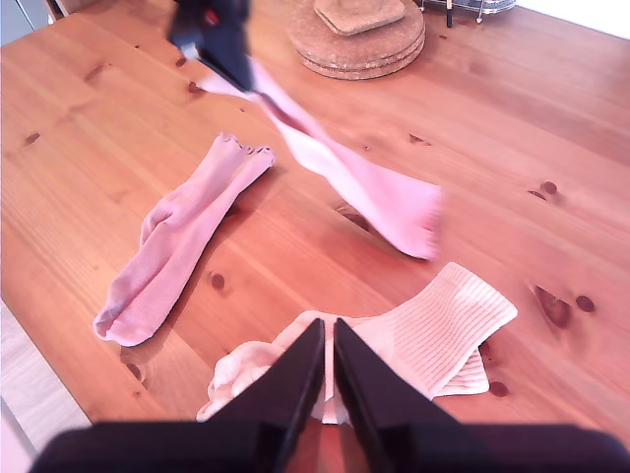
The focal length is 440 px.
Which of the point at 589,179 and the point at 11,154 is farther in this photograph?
the point at 11,154

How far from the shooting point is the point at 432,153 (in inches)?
18.97

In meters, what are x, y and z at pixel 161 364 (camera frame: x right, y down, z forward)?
(-0.127, 0.100, 0.356)

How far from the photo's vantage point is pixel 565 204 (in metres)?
0.43

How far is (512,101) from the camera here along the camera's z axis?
0.52 metres

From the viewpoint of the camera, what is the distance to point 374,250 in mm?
410

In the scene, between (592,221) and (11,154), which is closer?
(592,221)

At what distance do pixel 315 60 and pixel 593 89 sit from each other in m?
0.34

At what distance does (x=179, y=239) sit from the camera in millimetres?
421

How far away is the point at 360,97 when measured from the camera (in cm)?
54.9

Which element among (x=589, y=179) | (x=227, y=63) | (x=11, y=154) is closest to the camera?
(x=227, y=63)

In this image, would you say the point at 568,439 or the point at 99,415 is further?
the point at 99,415

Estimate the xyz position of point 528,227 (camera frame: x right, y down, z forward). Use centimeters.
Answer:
(19.1, -1.1, 41.5)

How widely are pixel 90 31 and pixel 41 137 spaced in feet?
0.81

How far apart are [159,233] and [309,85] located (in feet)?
0.92

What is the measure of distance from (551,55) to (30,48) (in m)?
0.74

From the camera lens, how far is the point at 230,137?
47.2 cm

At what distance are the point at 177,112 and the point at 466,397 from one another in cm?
45.2

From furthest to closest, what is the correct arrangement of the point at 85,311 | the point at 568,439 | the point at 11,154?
the point at 11,154 > the point at 85,311 > the point at 568,439

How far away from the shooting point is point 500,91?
538 millimetres

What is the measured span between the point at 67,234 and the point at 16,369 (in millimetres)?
138

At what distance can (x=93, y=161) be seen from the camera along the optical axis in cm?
50.7

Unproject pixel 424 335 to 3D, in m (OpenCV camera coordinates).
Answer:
(0.079, 0.075, 0.344)
